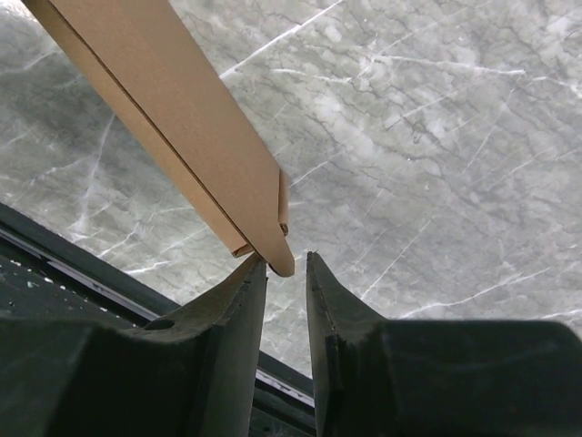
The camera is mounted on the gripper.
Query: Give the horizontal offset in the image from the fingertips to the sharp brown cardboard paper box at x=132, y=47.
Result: Best guess: 46 mm to the left.
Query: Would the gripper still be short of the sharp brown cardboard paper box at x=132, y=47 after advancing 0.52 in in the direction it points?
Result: Yes.
